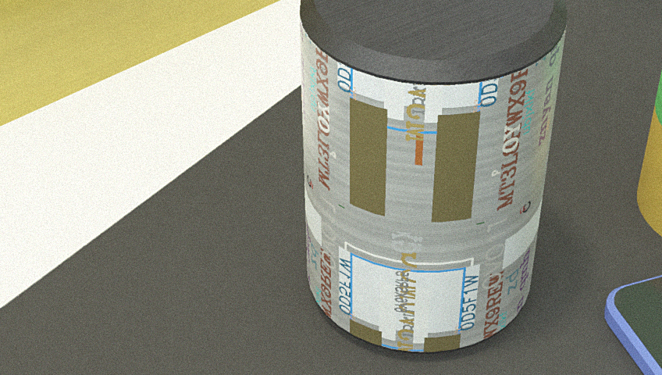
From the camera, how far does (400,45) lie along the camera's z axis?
302 millimetres

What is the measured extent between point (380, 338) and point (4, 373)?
4.62 inches

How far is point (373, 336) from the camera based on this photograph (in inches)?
14.25

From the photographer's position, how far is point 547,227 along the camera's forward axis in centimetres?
41.2

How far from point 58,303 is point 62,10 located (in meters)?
0.127

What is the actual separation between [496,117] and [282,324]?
111mm

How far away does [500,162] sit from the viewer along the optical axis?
319 mm

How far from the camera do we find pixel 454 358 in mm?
366

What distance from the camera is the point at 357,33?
0.307m

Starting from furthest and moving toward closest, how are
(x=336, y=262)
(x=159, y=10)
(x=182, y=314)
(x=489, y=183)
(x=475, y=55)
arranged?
(x=159, y=10) → (x=182, y=314) → (x=336, y=262) → (x=489, y=183) → (x=475, y=55)

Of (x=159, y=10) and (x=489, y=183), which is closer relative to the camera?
(x=489, y=183)

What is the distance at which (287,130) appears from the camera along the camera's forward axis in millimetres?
457

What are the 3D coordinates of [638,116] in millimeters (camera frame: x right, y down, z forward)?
(122, -28, 462)

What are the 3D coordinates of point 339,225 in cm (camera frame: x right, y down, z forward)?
(0.3, 1.1, 34.2)

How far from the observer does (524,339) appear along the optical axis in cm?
37.2

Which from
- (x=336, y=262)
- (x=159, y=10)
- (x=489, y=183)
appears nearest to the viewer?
(x=489, y=183)

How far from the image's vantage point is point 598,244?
1.329 ft

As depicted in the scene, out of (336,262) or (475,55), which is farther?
(336,262)

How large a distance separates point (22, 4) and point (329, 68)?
177 millimetres

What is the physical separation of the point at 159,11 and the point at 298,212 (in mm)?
122

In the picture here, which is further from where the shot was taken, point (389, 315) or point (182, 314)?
point (182, 314)

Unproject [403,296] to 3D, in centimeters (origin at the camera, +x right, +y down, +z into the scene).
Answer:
(2.1, 3.2, 34.7)

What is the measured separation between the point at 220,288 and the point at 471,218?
10.2 cm
